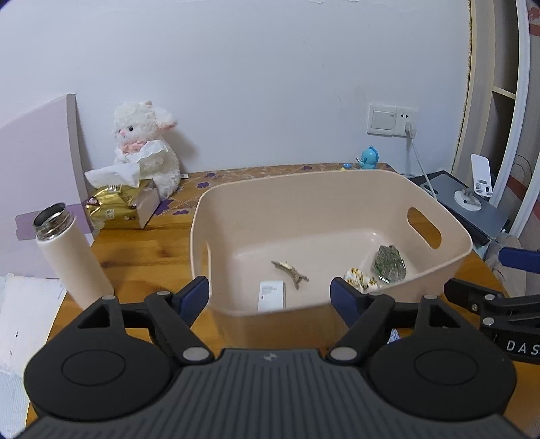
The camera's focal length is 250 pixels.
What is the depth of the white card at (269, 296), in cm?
31.7
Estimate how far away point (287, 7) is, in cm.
43.0
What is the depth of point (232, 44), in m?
0.474
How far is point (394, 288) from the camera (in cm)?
18.1
